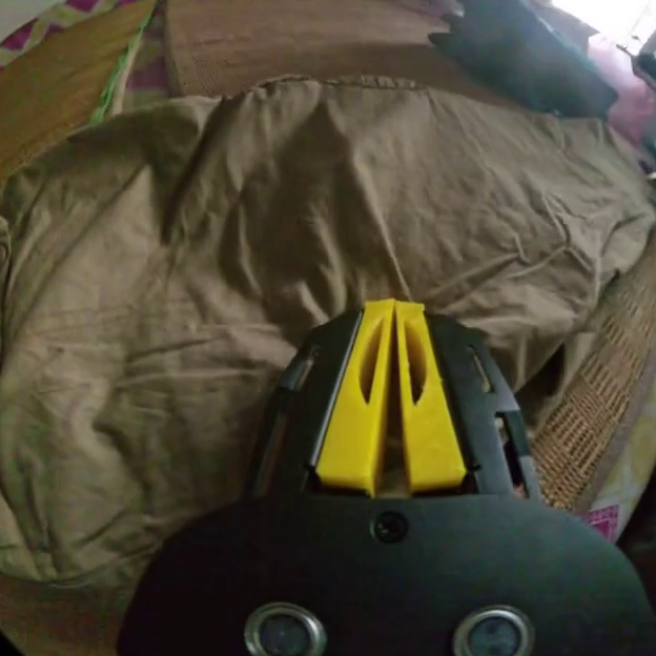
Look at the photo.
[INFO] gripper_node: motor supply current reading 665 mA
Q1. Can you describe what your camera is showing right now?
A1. A gripper with yellow fingers is held over a wrinkled brownish cloth spread on a woven surface, with some dark and pink fabric towards the top right.

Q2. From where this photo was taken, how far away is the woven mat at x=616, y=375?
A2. 21 centimetres

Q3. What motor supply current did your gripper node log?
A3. The gripper node logged a motor supply current of 665 mA.

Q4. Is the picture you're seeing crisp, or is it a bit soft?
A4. A bit soft and grainy.

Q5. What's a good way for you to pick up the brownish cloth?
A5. Pinch a fold or an edge of it between the fingertips and lift slowly so it doesn't slip or snag.

